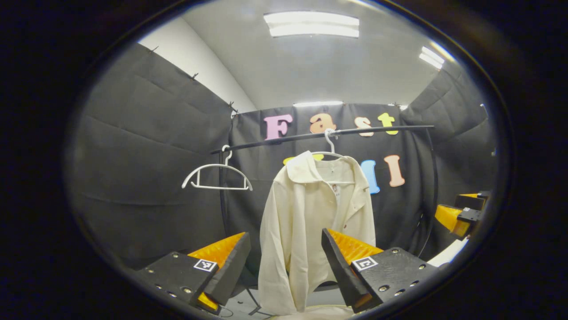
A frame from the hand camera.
Input: nearer the camera? pixel [237, 84] or pixel [267, 170]
Output: pixel [267, 170]
Input: nearer the camera? pixel [179, 221] or pixel [252, 201]
Output: pixel [179, 221]
Input: nearer the camera? pixel [394, 195] or pixel [239, 242]
Output: pixel [239, 242]
Input: Give me the range from the camera to pixel [308, 262].
Output: 14.1 in
Input: Give the 3D distance separating pixel [239, 242] and pixel [308, 262].
Output: 15.4 in
Input: Tell me how far it is between pixel [237, 84] and pixel [179, 221].
Output: 104.4 in
